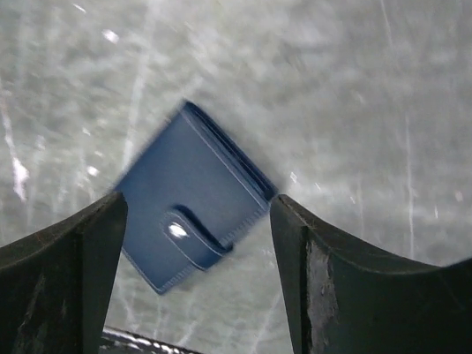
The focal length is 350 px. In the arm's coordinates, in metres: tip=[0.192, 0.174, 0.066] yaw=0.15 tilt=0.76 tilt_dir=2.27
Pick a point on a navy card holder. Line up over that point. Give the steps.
Navy card holder: pixel (196, 194)
Spot straight below the gripper: (238, 174)
Gap right in the image ≈ -0.023 m
Gap up in the image ≈ -0.015 m
Image right, in the arm's axes = (cos(yaw), sin(yaw)) = (cos(0.15), sin(0.15)) = (0.989, 0.149)
Image up, in the arm's axes = (-sin(yaw), cos(yaw)) = (-0.149, 0.989)
Move = gap right × image right + gap up × image up = -0.023 × (0.989, 0.149) + (-0.015) × (-0.149, 0.989) = (-0.021, -0.018) m
New position = tip + move = (0.192, 0.174) + (-0.021, -0.018) = (0.171, 0.156) m
Length of the move = √((-0.021)² + (-0.018)²) = 0.028 m
Already lined up (within 0.02 m)? 0.028 ≥ 0.02, so no
